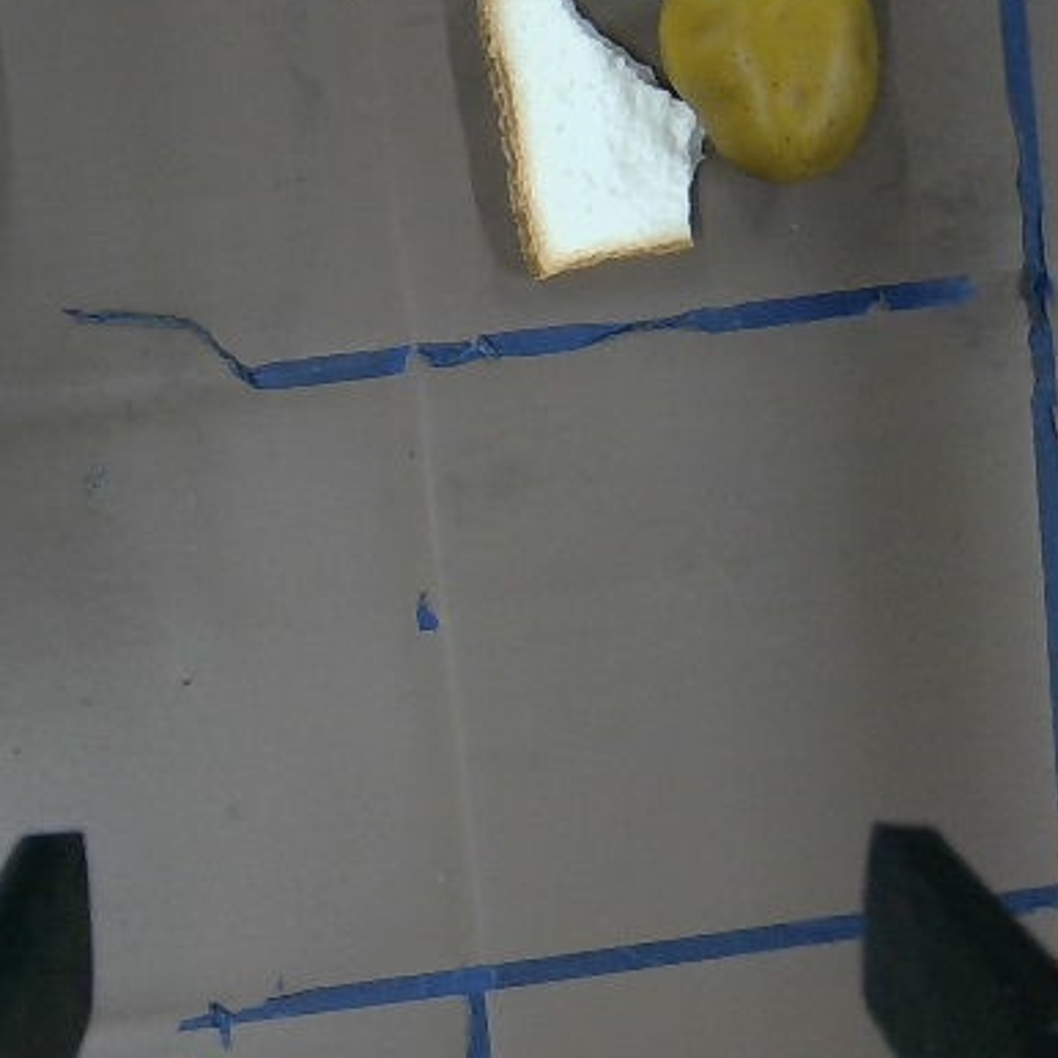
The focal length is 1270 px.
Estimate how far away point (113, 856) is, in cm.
47.9
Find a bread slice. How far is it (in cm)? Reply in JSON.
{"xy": [601, 146], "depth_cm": 44.7}
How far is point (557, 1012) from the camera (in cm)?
49.1
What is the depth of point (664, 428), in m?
0.47
